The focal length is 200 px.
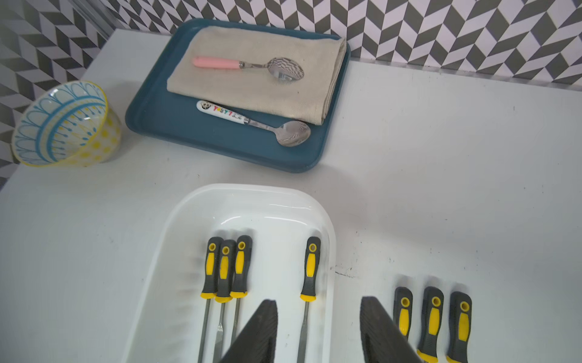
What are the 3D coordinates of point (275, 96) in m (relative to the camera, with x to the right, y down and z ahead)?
(-0.039, -0.126, 0.296)

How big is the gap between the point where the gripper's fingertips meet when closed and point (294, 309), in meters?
0.150

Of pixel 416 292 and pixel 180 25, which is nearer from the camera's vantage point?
pixel 416 292

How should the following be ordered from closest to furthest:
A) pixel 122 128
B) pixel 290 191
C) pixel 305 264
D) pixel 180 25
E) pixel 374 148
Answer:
pixel 290 191 → pixel 305 264 → pixel 374 148 → pixel 122 128 → pixel 180 25

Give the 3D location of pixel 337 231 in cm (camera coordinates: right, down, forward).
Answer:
(4.3, 5.0, 25.0)

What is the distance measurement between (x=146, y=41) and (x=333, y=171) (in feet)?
1.470

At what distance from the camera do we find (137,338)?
0.172 metres

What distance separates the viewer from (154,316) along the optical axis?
0.620ft

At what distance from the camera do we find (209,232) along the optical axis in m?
0.253

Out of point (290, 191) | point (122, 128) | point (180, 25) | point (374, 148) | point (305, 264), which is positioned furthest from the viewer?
point (180, 25)

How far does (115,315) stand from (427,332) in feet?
1.145

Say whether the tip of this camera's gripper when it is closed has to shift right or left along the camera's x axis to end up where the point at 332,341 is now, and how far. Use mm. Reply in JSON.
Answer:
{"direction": "right", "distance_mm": 27}

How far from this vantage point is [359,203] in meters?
0.259

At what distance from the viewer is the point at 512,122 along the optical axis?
287 mm

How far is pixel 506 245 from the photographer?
0.234 metres

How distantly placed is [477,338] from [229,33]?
1.655 ft

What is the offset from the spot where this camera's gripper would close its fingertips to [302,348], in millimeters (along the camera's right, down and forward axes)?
(-6, 104, 115)

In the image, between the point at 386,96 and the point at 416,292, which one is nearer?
the point at 416,292

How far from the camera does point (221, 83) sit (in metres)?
0.315

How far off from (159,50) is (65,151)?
0.227 metres

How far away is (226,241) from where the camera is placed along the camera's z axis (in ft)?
0.780

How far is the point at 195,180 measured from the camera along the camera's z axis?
28.8cm

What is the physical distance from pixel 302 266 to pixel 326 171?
11.7cm

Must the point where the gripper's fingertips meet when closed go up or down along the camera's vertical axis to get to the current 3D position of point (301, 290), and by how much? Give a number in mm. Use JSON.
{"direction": "down", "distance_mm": 53}

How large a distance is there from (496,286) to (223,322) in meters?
0.303

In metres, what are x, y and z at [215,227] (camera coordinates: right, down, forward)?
(-0.110, 0.046, 0.256)

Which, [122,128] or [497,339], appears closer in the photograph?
[497,339]
